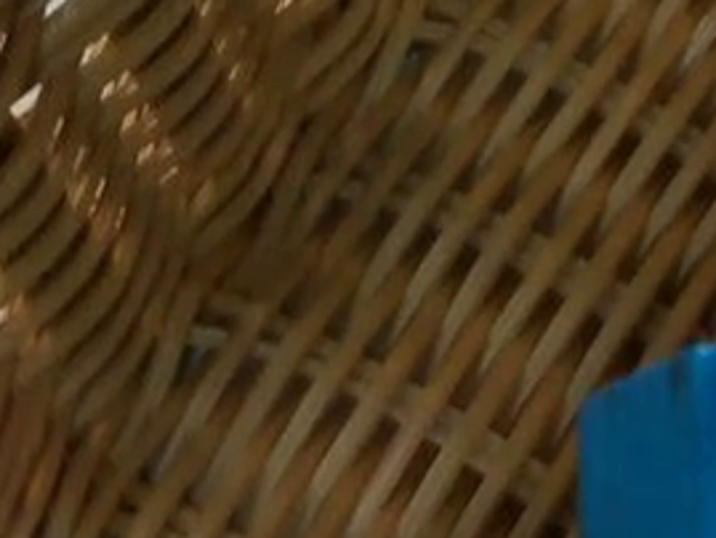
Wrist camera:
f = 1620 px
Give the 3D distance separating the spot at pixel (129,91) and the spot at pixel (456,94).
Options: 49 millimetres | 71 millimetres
49 millimetres

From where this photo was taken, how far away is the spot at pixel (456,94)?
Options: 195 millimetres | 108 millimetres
195 millimetres

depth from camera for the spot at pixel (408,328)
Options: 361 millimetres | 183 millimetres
183 millimetres

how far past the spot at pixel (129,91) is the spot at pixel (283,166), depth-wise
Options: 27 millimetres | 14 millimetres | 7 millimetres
27 millimetres

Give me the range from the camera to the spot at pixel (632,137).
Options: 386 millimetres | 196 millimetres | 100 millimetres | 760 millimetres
196 millimetres

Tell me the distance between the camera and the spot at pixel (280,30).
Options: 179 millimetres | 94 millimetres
179 millimetres

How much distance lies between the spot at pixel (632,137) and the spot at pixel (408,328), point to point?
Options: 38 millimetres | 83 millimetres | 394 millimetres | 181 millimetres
38 millimetres

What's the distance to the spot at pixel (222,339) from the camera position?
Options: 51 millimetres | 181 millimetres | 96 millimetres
181 millimetres

